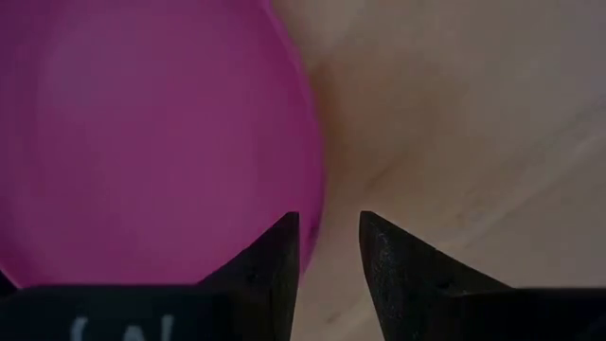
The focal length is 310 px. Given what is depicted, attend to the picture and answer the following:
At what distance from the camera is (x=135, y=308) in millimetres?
34

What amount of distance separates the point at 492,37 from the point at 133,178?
0.166m

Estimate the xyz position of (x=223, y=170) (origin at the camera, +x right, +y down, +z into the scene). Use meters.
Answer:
(-0.037, -0.002, 0.141)

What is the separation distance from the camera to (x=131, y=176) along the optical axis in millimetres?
153

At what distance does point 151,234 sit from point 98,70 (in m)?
0.083

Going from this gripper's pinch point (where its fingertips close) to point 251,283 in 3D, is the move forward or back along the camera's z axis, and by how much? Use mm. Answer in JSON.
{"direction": "back", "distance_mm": 51}

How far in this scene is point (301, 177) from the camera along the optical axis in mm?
132

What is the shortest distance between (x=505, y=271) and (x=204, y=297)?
134mm

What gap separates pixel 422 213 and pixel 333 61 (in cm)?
7.1

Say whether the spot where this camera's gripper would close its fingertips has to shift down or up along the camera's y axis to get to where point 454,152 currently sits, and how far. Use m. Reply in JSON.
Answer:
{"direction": "up", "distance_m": 0.027}

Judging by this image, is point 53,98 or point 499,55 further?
point 53,98

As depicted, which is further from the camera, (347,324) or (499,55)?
(347,324)

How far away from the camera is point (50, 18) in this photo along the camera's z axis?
0.441 feet

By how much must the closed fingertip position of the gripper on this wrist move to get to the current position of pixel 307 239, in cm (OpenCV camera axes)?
(-0.9, 1.0, 2.9)

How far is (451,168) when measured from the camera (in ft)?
0.391

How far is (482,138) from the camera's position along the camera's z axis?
0.373ft

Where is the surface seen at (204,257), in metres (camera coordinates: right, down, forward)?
(-0.052, 0.043, 0.156)

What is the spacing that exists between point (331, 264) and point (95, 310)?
118 mm

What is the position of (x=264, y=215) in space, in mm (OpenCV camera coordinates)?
(-19, 19, 142)

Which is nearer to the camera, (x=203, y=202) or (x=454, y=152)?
(x=454, y=152)

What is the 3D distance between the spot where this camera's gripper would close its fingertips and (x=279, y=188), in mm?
37

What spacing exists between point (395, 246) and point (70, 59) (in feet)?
0.529

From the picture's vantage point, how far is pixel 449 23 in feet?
0.346

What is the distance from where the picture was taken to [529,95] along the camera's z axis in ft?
0.349

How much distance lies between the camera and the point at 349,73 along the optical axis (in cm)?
11.7
